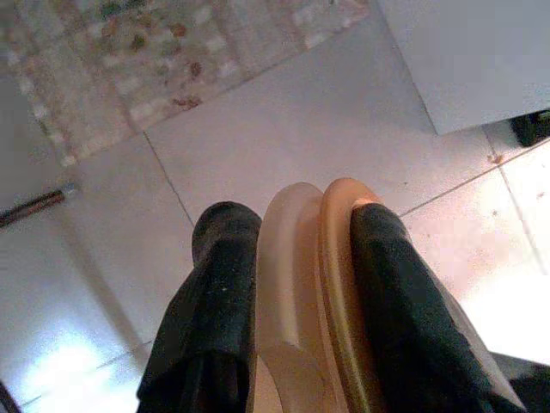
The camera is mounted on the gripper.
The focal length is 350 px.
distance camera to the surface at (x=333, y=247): 3 inches.
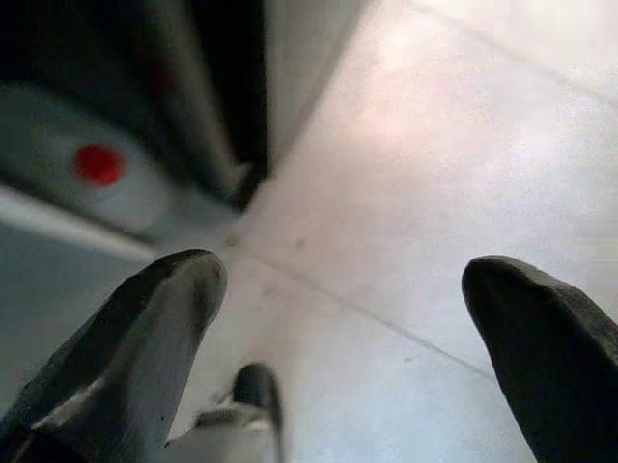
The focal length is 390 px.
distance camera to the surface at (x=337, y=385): 24 inches.
